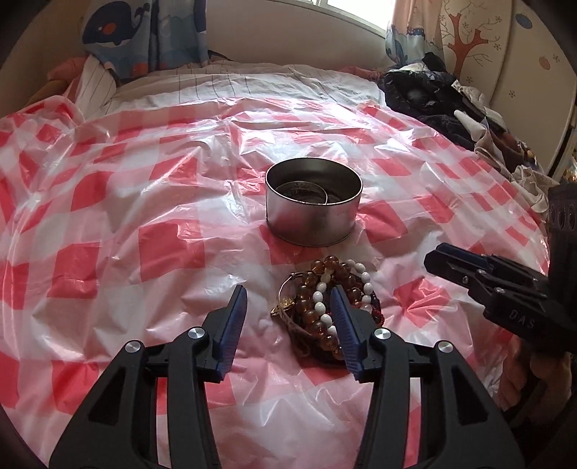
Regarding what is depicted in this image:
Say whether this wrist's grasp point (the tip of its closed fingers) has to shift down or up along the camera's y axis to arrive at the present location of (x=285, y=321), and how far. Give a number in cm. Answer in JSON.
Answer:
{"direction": "down", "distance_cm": 2.7}

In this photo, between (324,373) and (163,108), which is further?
(163,108)

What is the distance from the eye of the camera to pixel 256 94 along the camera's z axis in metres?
0.576

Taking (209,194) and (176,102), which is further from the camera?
(176,102)

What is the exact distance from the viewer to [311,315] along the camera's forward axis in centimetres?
14.9

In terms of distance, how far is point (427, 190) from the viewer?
0.300 metres

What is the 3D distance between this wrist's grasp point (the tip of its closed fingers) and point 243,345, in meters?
0.049

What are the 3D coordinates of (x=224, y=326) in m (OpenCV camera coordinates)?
(-0.026, 0.038, 0.084)

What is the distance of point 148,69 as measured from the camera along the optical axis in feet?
1.741

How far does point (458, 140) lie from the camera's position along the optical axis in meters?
0.519

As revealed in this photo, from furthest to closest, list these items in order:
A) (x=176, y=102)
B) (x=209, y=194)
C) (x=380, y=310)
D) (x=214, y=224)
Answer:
(x=176, y=102) → (x=209, y=194) → (x=214, y=224) → (x=380, y=310)

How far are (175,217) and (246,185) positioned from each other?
11.1cm

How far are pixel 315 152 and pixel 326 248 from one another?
0.187 m

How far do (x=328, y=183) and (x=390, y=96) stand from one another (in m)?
0.736

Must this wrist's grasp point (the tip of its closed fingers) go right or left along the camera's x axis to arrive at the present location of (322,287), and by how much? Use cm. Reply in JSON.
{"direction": "right", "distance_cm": 2.8}

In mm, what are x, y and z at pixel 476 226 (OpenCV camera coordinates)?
(258, -12, 220)

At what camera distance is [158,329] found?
122 millimetres

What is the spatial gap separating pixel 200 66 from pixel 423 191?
88.1cm

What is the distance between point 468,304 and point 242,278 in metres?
0.219

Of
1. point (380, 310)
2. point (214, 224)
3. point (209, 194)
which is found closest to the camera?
point (380, 310)

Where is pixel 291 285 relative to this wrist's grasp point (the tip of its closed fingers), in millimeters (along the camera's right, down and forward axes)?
(4, 7, 49)

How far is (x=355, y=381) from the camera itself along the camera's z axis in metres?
0.124

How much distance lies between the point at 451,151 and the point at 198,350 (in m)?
0.661

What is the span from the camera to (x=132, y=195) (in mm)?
171

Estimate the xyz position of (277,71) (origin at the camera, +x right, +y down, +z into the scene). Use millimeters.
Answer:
(-37, -654, 715)

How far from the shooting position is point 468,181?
37.5cm

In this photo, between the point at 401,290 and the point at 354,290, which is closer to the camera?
the point at 354,290
